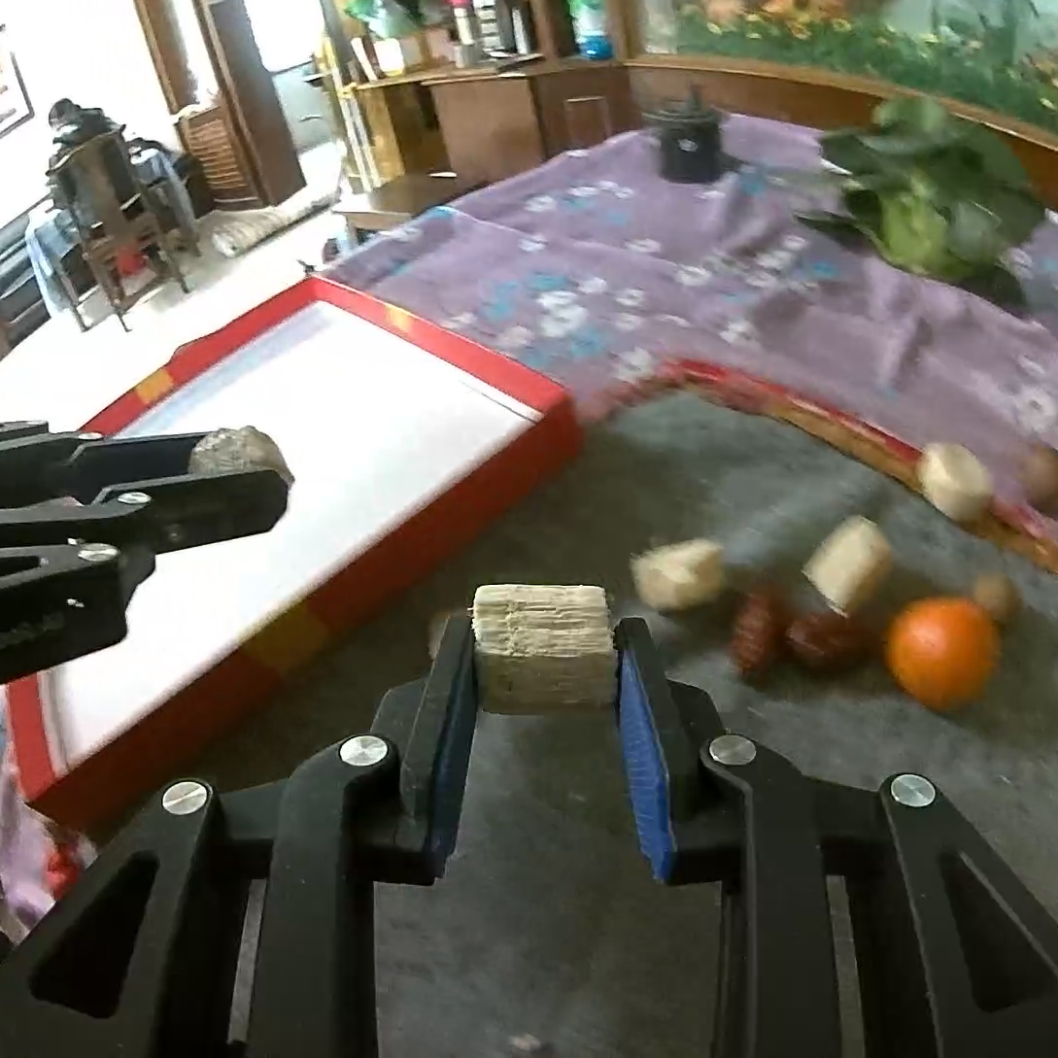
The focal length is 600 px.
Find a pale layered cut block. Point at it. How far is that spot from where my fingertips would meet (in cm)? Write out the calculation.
Where the fingertips would meet: pixel (540, 651), depth ≈ 12.9 cm
Pale layered cut block: pixel (544, 646), depth ≈ 11.1 cm
Forward = object depth - fingertip depth = 11.1 - 12.9 = -1.8 cm
Right of the fingertips ≈ 0.1 cm
Down from the fingertips ≈ -0.6 cm
Distance = sqrt(forward^2 + right^2 + down^2) = sqrt((-1.8)^2 + 0.1^2 + (-0.6)^2) = 1.9 cm
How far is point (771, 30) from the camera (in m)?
0.947
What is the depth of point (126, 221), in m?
2.211
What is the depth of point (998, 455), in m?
0.206
